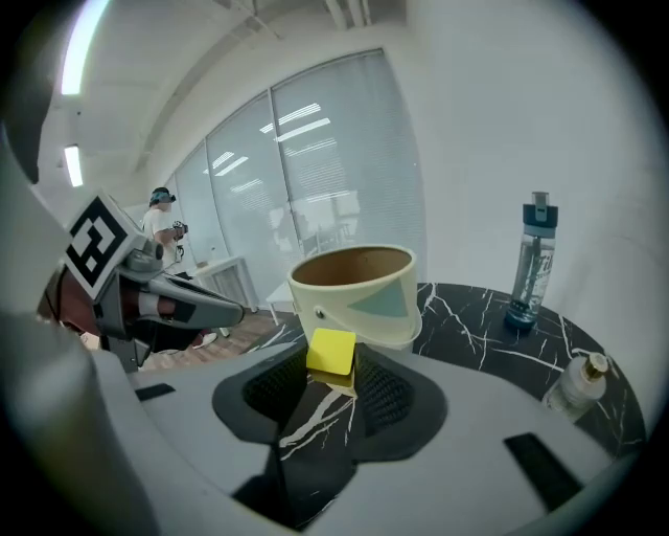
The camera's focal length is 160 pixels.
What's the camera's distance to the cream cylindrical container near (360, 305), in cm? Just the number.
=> 14.3
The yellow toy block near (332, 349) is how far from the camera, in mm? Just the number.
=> 108
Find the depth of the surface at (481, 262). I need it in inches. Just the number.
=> 36.6
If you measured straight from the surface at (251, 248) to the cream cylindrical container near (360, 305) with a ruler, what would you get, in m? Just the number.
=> 1.836
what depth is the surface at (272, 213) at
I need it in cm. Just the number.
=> 145.5
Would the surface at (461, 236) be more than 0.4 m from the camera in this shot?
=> yes
